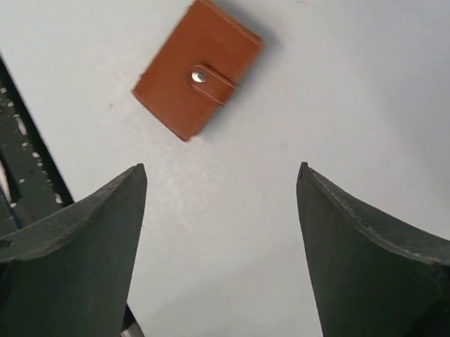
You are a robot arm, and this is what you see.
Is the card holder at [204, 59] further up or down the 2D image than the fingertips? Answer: up
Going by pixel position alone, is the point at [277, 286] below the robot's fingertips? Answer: yes
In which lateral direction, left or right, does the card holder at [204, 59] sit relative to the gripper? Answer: left
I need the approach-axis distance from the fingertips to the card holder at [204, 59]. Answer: 15.5 centimetres
